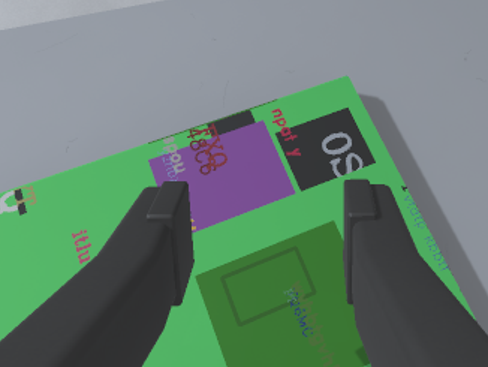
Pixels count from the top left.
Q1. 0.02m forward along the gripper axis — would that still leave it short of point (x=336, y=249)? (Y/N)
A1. Y.

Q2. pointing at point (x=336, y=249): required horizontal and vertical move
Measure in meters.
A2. right: 0.018; down: 0.034

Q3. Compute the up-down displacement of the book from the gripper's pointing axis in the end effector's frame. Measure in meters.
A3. down: 0.053

